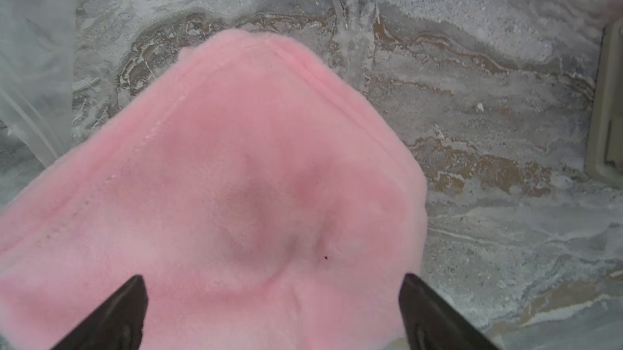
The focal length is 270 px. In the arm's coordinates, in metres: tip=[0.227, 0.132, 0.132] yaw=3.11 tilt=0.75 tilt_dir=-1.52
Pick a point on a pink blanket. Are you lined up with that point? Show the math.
Pink blanket: pixel (218, 192)
Spot straight below the gripper: (286, 264)
Offset right in the picture ≈ -0.041 m
Offset up in the picture ≈ 0.039 m
Picture right, in the arm's axes = (cos(yaw), sin(yaw)) = (cos(3.11), sin(3.11)) = (-1.000, 0.032)
Picture up, in the arm's axes = (-sin(yaw), cos(yaw)) = (-0.032, -1.000)
Move = offset right × picture right + offset up × picture up = -0.041 × (-1.000, 0.032) + 0.039 × (-0.032, -1.000) = (0.040, -0.040) m
Target = tip + move = (0.227, 0.132) + (0.040, -0.040) = (0.267, 0.092) m
Length of the move = √(0.040² + (-0.040)²) = 0.057 m
Lined up (within 0.02 m)? 0.057 ≥ 0.02, so no
